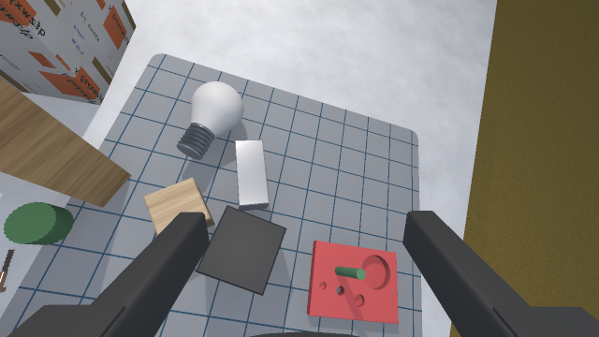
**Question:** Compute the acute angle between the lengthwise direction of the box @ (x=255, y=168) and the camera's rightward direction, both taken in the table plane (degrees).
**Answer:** 82

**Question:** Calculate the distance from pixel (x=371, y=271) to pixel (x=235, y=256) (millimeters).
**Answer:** 148

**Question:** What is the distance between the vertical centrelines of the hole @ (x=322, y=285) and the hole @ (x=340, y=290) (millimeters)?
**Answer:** 18

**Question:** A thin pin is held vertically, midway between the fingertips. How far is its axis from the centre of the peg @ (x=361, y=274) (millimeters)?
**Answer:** 69

